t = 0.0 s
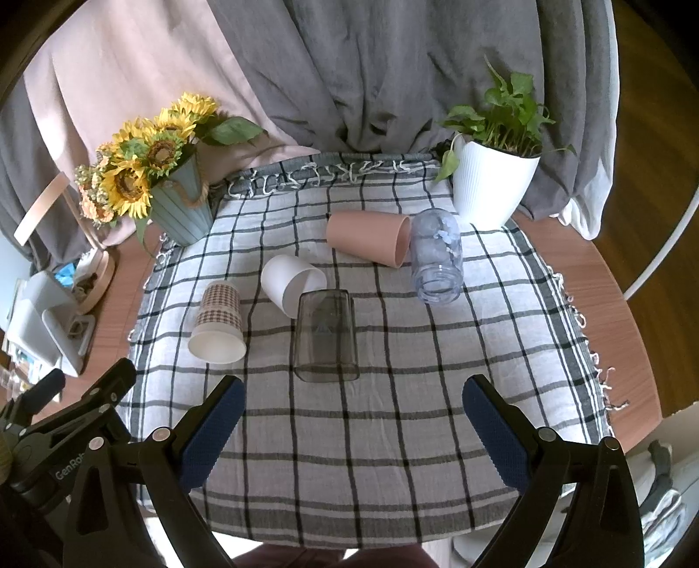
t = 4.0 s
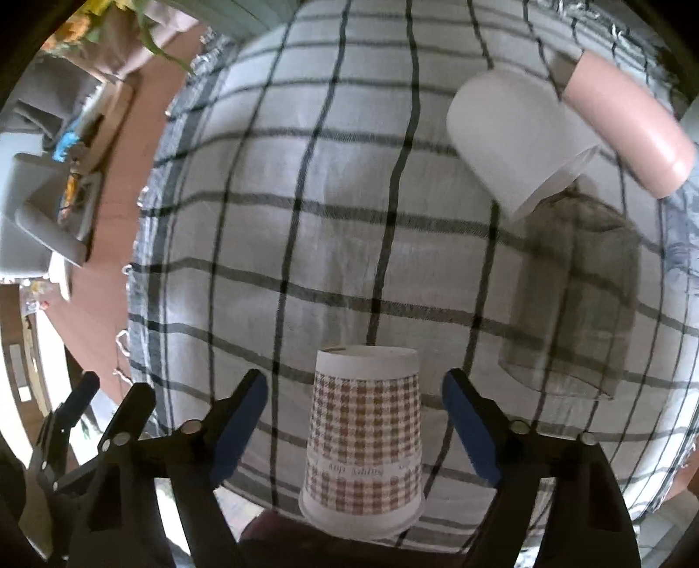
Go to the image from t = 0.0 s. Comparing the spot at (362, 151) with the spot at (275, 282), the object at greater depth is the spot at (362, 151).
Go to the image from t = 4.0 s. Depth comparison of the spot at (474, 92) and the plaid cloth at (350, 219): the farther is the plaid cloth at (350, 219).
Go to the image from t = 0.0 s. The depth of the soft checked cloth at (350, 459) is 24.6 cm.
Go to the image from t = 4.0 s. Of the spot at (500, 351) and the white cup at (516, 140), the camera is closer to the white cup at (516, 140).
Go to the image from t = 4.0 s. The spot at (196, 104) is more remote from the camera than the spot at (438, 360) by 3.0 cm.
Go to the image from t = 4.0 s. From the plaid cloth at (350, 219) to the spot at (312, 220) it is 2.4 cm.
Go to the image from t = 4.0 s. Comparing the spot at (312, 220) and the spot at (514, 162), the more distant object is the spot at (312, 220).
